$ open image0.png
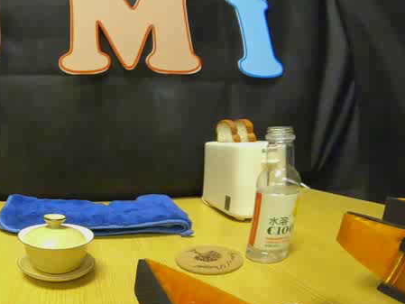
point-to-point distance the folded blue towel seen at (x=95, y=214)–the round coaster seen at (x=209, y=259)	206 millimeters.
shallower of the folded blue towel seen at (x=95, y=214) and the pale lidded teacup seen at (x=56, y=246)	The pale lidded teacup.
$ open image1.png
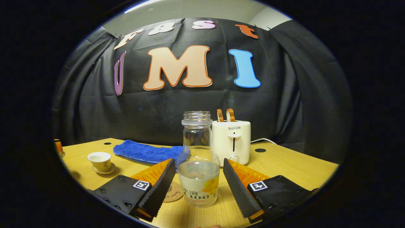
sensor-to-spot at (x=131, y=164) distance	279 millimeters.
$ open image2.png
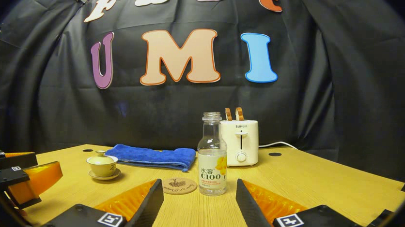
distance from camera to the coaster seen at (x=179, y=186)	356 millimeters.
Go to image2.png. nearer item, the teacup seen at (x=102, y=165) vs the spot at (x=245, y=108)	The teacup seen at (x=102, y=165).
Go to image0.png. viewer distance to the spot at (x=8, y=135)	547 millimeters.
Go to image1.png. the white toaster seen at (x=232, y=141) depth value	297 millimeters.
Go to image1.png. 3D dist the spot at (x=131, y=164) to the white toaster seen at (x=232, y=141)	381 millimeters.
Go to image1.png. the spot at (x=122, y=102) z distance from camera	506 millimeters.
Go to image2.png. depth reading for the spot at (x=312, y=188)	264 millimeters.
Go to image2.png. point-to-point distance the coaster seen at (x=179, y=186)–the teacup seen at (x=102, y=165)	212 millimeters.
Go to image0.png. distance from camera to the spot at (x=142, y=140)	672 millimeters.
